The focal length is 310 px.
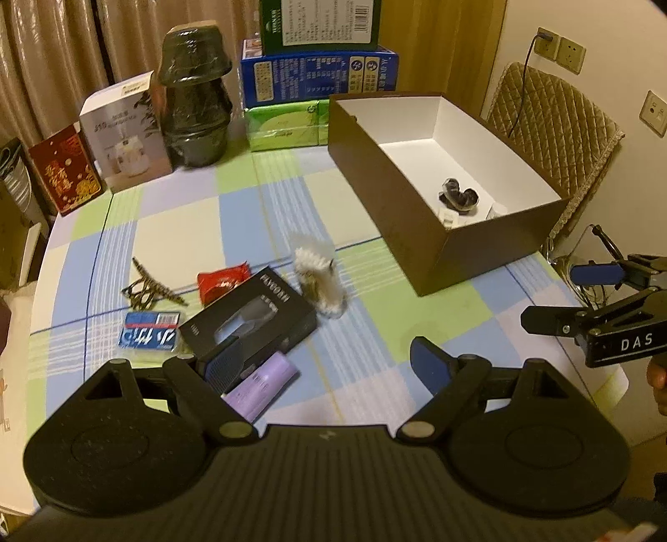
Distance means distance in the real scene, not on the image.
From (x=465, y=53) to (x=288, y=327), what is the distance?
94.5 centimetres

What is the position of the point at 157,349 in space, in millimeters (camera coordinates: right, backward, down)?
(-181, -288, 90)

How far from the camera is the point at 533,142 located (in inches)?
28.03

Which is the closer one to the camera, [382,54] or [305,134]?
[382,54]

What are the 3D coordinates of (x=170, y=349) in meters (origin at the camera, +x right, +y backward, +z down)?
(-0.164, -0.289, 0.089)

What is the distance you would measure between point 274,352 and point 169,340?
11.7 cm

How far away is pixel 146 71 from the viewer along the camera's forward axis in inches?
41.63

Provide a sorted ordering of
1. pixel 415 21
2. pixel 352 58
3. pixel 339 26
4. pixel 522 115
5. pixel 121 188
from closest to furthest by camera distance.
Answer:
pixel 339 26, pixel 352 58, pixel 121 188, pixel 415 21, pixel 522 115

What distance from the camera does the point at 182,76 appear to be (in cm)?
37.9

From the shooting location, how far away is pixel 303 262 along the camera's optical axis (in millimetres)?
325

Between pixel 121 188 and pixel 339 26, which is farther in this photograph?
pixel 121 188

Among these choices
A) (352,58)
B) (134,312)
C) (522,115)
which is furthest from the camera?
(522,115)

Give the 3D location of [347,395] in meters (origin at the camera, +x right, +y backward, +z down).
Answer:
(0.021, -0.295, 0.132)

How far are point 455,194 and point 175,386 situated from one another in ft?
1.526

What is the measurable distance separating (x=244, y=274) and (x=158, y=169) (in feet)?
1.044

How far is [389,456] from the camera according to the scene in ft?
0.170

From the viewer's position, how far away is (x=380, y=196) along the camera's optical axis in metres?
0.403

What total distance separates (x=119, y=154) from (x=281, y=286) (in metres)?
0.407

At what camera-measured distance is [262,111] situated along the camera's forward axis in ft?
1.638

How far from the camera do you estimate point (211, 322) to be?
296 mm

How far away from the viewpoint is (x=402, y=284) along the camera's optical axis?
1.267ft

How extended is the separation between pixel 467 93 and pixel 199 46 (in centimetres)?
85.5

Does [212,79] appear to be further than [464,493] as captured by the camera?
Yes
